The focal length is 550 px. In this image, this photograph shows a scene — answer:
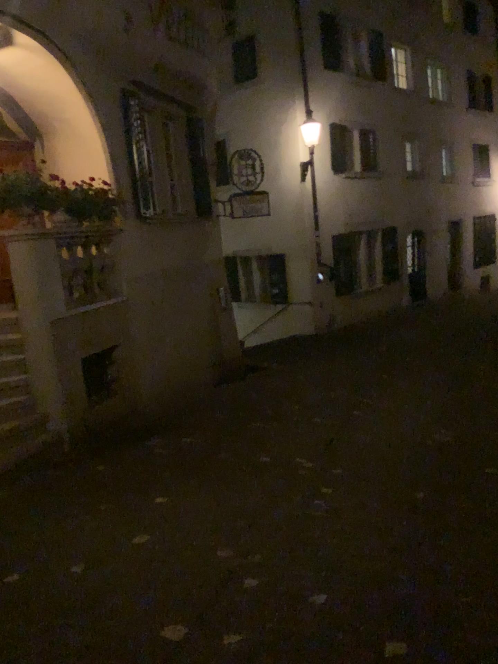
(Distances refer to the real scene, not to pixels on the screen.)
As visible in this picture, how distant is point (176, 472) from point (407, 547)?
225 centimetres

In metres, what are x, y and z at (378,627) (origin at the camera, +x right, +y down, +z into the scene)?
(0.62, 1.43, 2.58)

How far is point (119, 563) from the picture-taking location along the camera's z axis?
334 centimetres

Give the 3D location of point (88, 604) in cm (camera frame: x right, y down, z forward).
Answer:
(-85, 148, 291)

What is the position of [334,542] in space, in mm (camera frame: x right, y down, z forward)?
(551, 1381, 3482)

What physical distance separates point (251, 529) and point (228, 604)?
0.91 m

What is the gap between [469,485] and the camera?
426cm

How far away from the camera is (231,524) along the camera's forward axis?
386 cm

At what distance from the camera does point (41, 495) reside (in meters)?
4.39

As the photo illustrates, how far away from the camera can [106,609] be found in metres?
2.86

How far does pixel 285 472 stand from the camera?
486 cm

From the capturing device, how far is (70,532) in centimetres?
376

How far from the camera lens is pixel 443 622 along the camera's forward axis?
2.60 metres

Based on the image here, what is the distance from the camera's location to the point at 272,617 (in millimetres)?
2729
